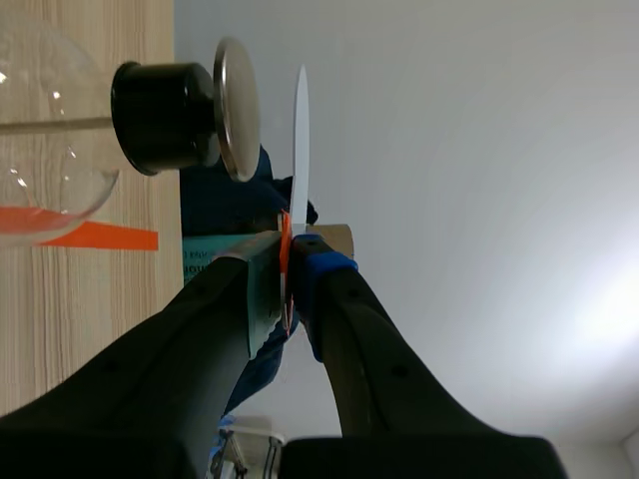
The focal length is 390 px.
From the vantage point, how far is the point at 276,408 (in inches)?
74.63

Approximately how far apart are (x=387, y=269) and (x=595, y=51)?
780mm

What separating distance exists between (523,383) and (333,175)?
140.3cm

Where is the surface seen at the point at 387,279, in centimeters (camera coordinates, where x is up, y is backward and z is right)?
(-14.3, -130.4, 20.6)

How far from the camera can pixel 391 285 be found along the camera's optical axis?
1.324m

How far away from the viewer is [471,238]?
118.5cm

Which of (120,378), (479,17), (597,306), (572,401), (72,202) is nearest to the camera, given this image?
(120,378)

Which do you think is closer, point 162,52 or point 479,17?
point 162,52

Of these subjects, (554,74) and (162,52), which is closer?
(162,52)

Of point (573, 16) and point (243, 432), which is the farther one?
point (243, 432)

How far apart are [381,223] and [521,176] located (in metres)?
0.400

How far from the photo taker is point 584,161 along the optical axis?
103.6 cm

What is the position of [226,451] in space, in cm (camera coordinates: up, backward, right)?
(-113.8, -205.1, -52.8)

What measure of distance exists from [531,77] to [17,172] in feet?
3.431

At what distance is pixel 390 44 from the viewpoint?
864 millimetres

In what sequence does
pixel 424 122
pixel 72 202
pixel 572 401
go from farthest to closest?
pixel 572 401
pixel 424 122
pixel 72 202

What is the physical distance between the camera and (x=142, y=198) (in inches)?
14.44

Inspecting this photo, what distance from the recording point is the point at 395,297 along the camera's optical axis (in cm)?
136.6

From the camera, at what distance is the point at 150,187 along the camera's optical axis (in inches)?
15.10

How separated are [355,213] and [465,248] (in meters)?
0.378

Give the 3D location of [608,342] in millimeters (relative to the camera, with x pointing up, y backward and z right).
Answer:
(-422, -1538, 1128)

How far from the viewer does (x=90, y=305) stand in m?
0.283

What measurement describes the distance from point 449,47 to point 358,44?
0.677ft
